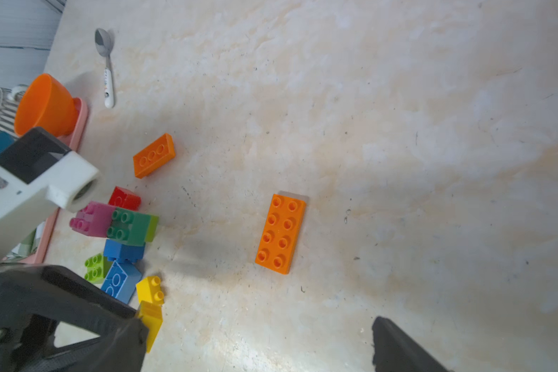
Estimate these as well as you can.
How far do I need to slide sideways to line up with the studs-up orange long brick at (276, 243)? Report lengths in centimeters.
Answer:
Right 1.4 cm.
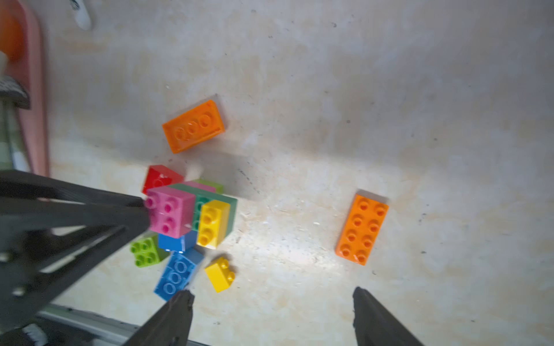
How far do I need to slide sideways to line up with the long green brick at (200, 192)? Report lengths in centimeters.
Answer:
Left 6.6 cm.
